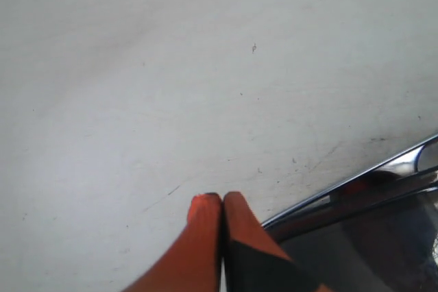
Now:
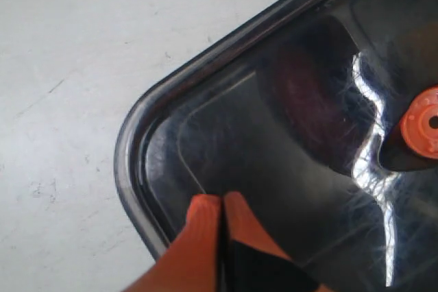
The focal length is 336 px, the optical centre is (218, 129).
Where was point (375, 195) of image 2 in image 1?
out of view
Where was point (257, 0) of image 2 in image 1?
[334, 132]
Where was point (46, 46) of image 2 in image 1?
[170, 160]
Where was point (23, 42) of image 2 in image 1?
[153, 156]
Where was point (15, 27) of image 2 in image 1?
[148, 145]
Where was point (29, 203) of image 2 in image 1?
hidden
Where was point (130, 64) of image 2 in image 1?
[231, 176]
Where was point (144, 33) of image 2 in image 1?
[243, 153]
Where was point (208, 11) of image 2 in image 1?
[294, 139]
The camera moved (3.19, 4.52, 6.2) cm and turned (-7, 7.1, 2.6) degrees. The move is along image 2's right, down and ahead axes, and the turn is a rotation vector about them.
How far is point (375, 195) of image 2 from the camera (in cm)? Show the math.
Match in image 1: out of view, so can't triangulate
Depth ≈ 20.6 cm
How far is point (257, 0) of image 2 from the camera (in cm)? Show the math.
Match in image 1: (334, 132)
Lens distortion: small
With the camera's turn undone = (334, 132) rotated by (7, -7.1, -2.6) degrees = (289, 87)
Shift in y = 87 - 0 = 87 px
Pixels from centre = 87 - 129 = -42 px
Depth = (focal length · move down - pixels from centre · move ahead) / shift = (336 · 4.52 - (-42) · 6.2) / 87 = (1518.72 - (-260.4)) / 87 = 1779.12 / 87 = 20.4 cm
